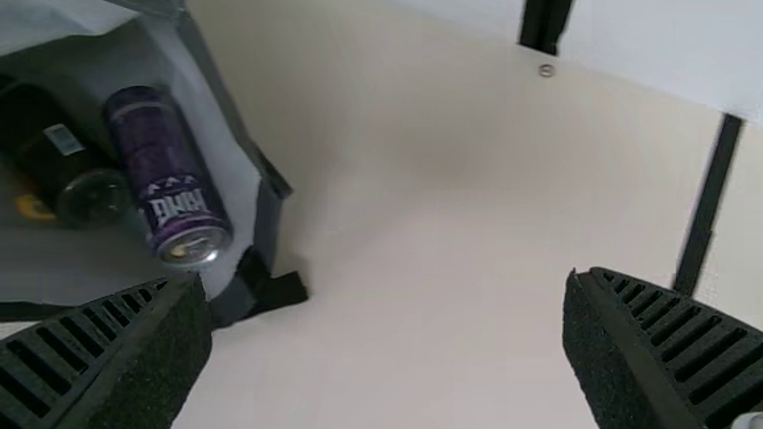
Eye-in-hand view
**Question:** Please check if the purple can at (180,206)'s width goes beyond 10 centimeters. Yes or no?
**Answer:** No

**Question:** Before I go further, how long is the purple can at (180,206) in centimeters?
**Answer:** 16.9 centimeters

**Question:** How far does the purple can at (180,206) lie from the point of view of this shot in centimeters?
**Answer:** 39.5 centimeters

